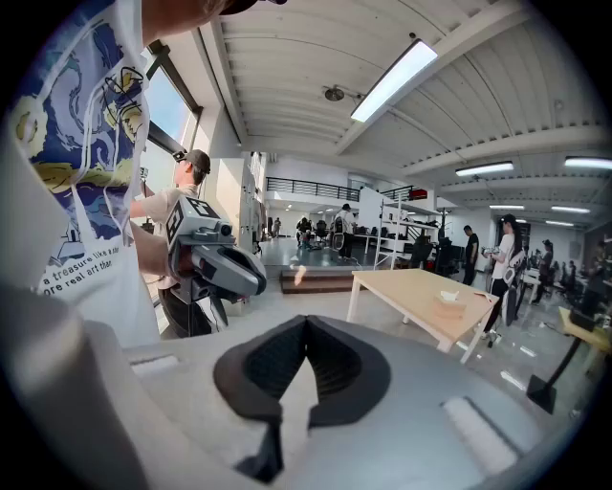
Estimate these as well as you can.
How far does pixel (413, 155) sit from pixel (223, 201)?
[A] 2.96 m
[B] 0.66 m
[C] 1.80 m
[D] 1.09 m
[A] 2.96 m

Based on this photo, what's the distance between pixel (384, 125) and pixel (297, 214)?
[A] 2.48 m
[B] 1.45 m
[C] 0.85 m
[D] 4.23 m
[D] 4.23 m

Please give distance of pixel (415, 157) from pixel (318, 152).
[A] 1.75 m
[B] 0.90 m
[A] 1.75 m

Please report the distance between the lens and pixel (415, 157).
[A] 1.98 m
[B] 3.60 m
[A] 1.98 m

From the camera's point of view, which is nearer: pixel (333, 266) or pixel (318, 152)?
[A] pixel (318, 152)
[B] pixel (333, 266)
[A] pixel (318, 152)

please estimate depth for pixel (413, 155)
[A] 1.09 m
[B] 1.94 m
[B] 1.94 m

